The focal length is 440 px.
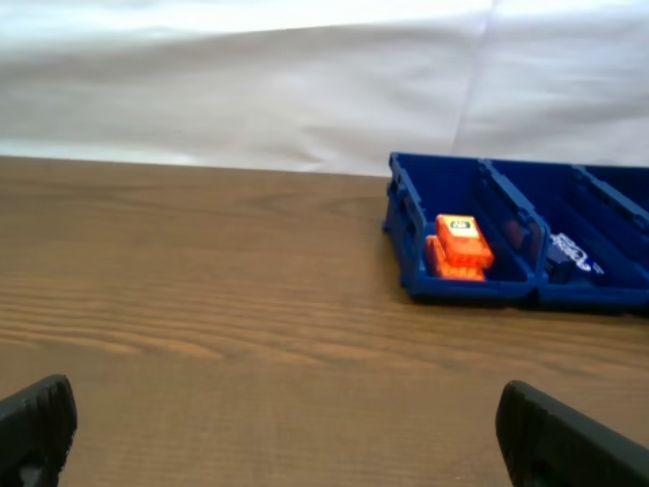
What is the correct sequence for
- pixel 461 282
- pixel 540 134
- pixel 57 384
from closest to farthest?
pixel 57 384 → pixel 461 282 → pixel 540 134

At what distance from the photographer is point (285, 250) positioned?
0.45 meters

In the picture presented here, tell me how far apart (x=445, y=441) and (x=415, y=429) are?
0.02m

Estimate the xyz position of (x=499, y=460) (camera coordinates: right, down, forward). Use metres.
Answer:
(0.106, 0.133, 0.278)

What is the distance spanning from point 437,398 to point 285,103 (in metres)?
0.42

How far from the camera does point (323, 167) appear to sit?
0.63 meters

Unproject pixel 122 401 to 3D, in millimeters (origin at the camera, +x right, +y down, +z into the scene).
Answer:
(-133, 104, 276)

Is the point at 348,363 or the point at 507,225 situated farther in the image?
the point at 507,225

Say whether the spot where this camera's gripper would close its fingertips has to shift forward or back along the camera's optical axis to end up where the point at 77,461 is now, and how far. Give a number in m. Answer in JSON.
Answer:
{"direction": "forward", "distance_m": 0.142}

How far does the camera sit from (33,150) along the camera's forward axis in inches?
23.06

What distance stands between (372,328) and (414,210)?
0.11 meters

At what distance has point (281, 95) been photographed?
573 mm

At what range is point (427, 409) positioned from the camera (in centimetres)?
30.4

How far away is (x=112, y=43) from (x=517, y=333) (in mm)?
557

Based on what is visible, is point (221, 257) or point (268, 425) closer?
point (268, 425)

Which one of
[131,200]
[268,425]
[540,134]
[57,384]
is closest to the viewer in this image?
[57,384]

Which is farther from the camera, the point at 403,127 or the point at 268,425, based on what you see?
the point at 403,127

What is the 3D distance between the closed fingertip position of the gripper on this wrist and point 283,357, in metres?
0.24

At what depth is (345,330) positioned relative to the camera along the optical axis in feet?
1.18

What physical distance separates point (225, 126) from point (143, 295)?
30.4 cm

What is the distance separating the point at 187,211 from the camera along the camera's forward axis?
1.618 feet

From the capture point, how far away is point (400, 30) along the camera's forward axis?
54.3 centimetres

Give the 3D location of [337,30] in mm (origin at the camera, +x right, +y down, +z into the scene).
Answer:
(15, -260, 538)

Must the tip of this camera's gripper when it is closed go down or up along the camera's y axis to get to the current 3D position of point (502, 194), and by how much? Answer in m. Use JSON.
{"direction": "up", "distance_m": 0.083}

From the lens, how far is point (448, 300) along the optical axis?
0.41 meters

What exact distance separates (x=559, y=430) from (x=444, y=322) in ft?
1.02

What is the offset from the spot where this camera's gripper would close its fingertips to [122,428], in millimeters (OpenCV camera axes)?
(-116, 79, 164)
